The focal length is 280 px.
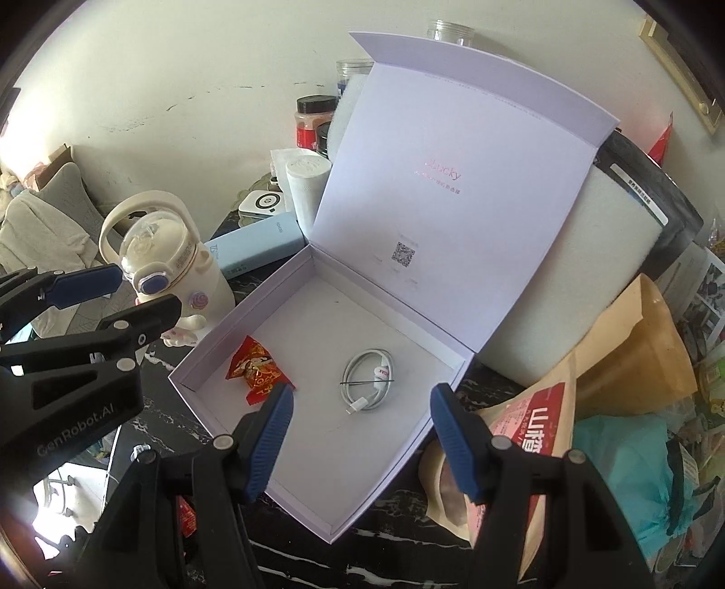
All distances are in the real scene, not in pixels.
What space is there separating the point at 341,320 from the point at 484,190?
0.676 ft

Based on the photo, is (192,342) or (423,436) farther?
(192,342)

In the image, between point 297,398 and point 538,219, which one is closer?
point 538,219

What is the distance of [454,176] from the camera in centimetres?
20.1

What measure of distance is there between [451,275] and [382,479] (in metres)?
0.192

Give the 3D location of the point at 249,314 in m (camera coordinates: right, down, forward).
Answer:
(-0.120, 0.001, 0.285)

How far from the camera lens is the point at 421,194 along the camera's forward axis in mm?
222

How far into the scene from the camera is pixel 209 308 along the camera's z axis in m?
0.246

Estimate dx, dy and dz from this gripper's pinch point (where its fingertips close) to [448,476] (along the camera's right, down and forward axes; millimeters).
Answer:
(70, 95, 60)

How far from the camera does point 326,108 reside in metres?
0.308

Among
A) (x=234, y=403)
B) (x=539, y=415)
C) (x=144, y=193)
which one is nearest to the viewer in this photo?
(x=539, y=415)

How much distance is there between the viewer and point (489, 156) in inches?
7.06

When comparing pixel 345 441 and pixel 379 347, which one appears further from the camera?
pixel 379 347

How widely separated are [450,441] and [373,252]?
0.692 feet

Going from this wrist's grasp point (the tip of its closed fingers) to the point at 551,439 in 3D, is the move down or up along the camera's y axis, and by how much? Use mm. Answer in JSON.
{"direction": "down", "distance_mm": 34}

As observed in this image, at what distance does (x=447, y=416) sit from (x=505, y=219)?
172 millimetres

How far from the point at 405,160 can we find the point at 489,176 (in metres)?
0.075

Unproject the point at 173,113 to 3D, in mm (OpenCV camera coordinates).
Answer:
(-386, -412, 362)

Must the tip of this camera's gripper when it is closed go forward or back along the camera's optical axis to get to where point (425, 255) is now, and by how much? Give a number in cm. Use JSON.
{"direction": "forward", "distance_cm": 11.1}

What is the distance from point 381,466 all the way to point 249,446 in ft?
0.682

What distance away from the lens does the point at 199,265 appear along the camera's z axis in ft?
0.734

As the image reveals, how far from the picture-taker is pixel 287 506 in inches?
7.30

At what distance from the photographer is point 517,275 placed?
0.202m

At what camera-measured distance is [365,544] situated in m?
0.203

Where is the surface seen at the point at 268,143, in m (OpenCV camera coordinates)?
(-0.169, -0.310, 0.422)

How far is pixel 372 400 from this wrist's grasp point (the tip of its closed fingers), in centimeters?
15.0

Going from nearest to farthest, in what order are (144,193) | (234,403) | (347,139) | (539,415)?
(539,415) < (144,193) < (347,139) < (234,403)
